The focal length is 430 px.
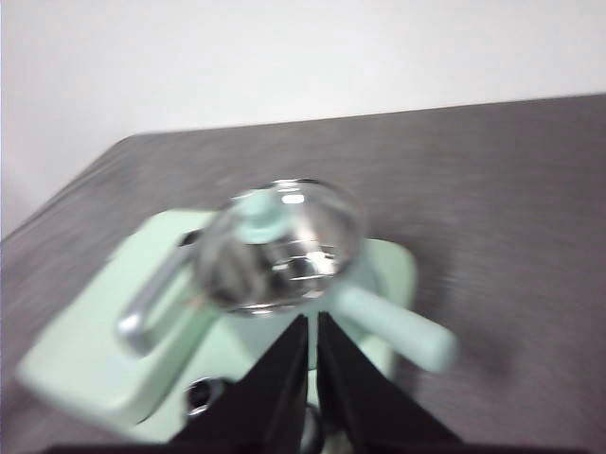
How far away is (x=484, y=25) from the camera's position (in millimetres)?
620

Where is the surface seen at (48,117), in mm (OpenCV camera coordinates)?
(-696, -288, 1141)

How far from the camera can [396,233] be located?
533mm

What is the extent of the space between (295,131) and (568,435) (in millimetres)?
643

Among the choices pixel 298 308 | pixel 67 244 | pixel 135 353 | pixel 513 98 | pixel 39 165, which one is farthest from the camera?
pixel 39 165

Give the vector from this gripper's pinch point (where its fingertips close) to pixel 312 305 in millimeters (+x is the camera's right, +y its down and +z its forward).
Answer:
(1, 29, 189)

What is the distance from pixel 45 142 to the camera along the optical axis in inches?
48.28

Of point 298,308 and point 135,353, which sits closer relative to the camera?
point 298,308

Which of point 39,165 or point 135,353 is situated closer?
point 135,353

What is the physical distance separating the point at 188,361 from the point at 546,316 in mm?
335

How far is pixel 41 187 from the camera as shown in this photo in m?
1.420

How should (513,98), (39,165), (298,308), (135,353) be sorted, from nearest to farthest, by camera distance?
(298,308), (135,353), (513,98), (39,165)

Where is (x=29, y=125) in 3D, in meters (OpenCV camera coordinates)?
(-0.787, -0.282, 1.201)

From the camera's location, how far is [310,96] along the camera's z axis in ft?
2.674

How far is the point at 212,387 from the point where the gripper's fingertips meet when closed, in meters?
0.265

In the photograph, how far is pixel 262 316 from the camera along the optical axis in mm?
314

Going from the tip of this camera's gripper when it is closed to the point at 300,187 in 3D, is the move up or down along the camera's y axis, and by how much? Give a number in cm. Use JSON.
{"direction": "up", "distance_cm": 6.5}

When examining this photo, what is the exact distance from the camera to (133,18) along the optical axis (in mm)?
837

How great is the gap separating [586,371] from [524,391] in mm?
53

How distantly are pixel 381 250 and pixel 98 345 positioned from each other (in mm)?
289

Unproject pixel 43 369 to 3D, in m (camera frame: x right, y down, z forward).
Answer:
(-0.253, 0.137, 0.406)

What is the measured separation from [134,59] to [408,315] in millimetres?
858

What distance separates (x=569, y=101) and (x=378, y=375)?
68.9 centimetres

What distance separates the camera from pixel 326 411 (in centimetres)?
10.7

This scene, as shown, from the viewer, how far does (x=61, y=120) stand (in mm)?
1132

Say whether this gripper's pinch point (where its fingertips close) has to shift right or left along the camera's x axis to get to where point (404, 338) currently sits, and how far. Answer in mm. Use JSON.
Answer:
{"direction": "right", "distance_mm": 62}
